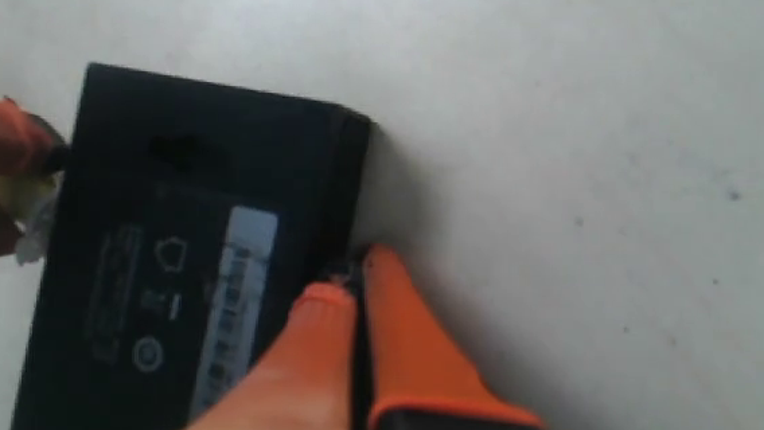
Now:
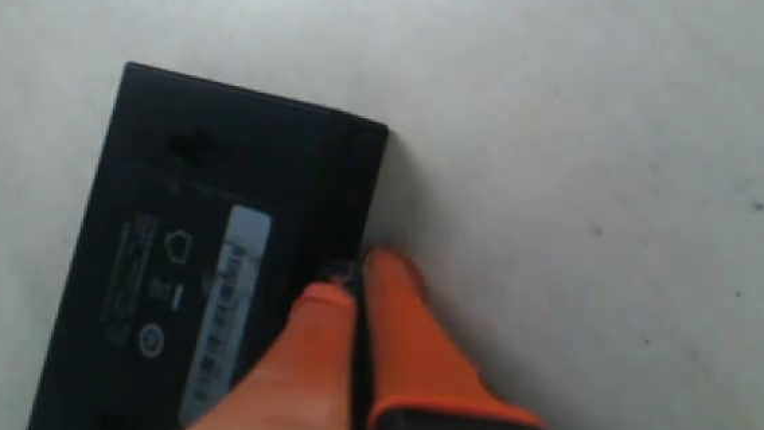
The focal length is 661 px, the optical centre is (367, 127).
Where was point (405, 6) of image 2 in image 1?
[391, 1]
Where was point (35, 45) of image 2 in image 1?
[24, 42]
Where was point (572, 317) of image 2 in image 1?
[555, 308]
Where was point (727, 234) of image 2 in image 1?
[705, 224]
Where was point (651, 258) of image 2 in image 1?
[632, 249]
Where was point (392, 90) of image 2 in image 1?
[378, 86]
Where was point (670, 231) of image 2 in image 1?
[650, 222]
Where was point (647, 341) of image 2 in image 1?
[629, 331]
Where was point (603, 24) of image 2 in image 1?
[585, 19]
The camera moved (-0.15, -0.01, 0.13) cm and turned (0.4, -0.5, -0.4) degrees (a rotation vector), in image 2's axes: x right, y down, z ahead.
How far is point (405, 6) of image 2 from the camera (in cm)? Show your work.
In image 1: (391, 1)
Lens distortion: small
Without the rotation = (391, 1) rotated by (-0.4, 0.5, 0.4) degrees = (398, 6)
Shift in x = 398 − 405 = -7 px, too small to triangulate
Estimated depth ≈ 13.8 cm
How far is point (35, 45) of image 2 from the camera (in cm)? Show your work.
In image 1: (24, 42)
Lens distortion: small
Without the rotation = (24, 42) rotated by (-0.4, 0.5, 0.4) degrees = (32, 45)
Shift in x = 32 − 35 = -3 px, too small to triangulate
Estimated depth ≈ 19.4 cm
